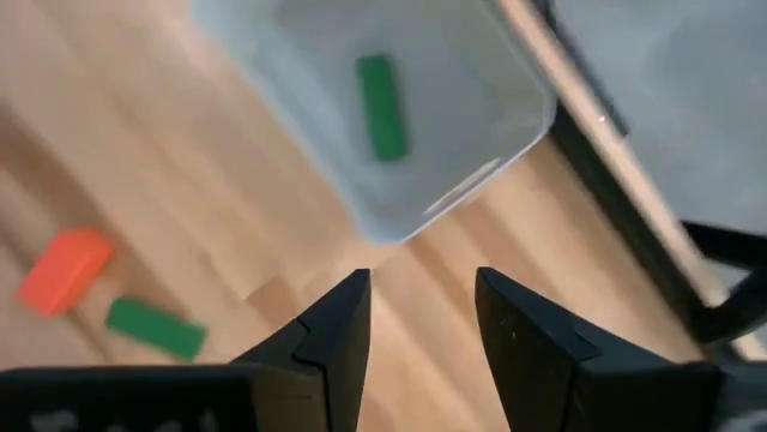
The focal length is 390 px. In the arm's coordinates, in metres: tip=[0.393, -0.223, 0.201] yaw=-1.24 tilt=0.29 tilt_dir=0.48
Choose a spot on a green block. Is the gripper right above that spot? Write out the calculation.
Green block: pixel (137, 319)
Where the gripper would land: (416, 222)
Offset right in the picture: about -0.232 m
Offset up in the picture: about -0.083 m
Picture right, in the arm's axes = (cos(yaw), sin(yaw)) = (cos(-1.24), sin(-1.24)) = (0.325, -0.946)
Picture up, in the arm's axes = (-sin(yaw), cos(yaw)) = (0.946, 0.325)
Move = offset right * picture right + offset up * picture up = -0.232 * (0.325, -0.946) + (-0.083) * (0.946, 0.325) = (-0.154, 0.192) m
Target = tip + move = (0.393, -0.223) + (-0.154, 0.192) = (0.239, -0.031) m
Length of the move = sqrt((-0.154)^2 + 0.192^2) = 0.246 m
Lined up (within 0.02 m)? 0.246 >= 0.02, so no
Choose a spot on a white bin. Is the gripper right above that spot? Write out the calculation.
White bin: pixel (475, 91)
Where the gripper would land: (416, 222)
Offset right in the picture: about 0.044 m
Offset up in the picture: about 0.100 m
Picture right, in the arm's axes = (cos(yaw), sin(yaw)) = (cos(-1.24), sin(-1.24)) = (0.325, -0.946)
Picture up, in the arm's axes = (-sin(yaw), cos(yaw)) = (0.946, 0.325)
Move = offset right * picture right + offset up * picture up = 0.044 * (0.325, -0.946) + 0.100 * (0.946, 0.325) = (0.109, -0.009) m
Target = tip + move = (0.393, -0.223) + (0.109, -0.009) = (0.502, -0.232) m
Length of the move = sqrt(0.109^2 + (-0.009)^2) = 0.109 m
Lined up (within 0.02 m)? 0.109 >= 0.02, so no
